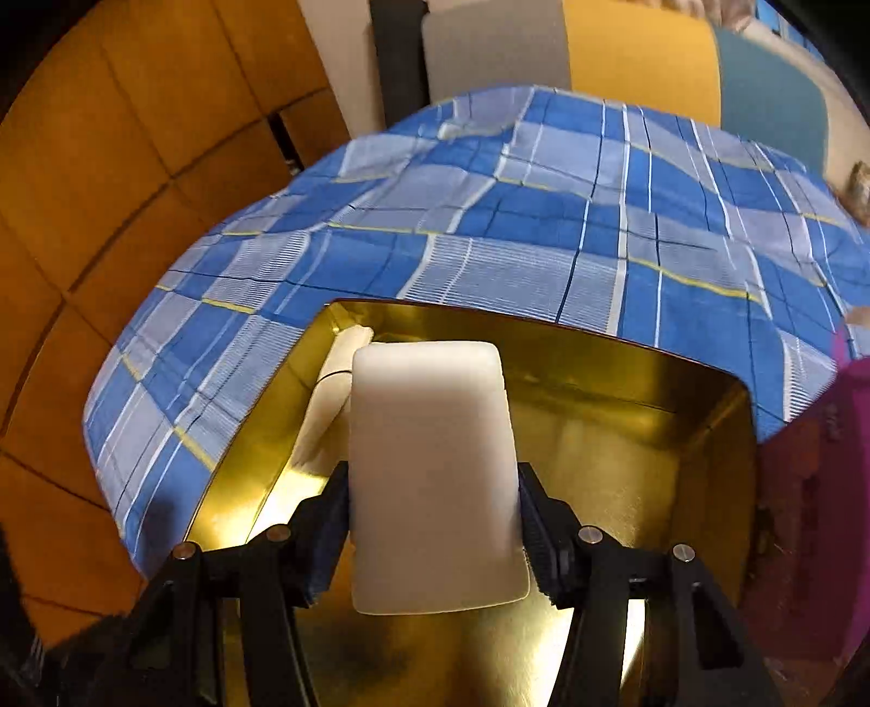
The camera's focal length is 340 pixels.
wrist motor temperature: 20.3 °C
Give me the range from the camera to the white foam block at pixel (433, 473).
103 mm.
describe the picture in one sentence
A black two-fingered gripper holds a white block over an open tray, with a checked cloth behind it and brown tiled flooring to the left.
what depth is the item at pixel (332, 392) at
209 mm.
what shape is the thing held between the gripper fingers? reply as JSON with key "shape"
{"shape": "rounded rectangle"}
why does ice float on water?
Ice floats because it is less dense than liquid water.
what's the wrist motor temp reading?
20.3 °C
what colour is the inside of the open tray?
The inside of the tray is shiny gold.
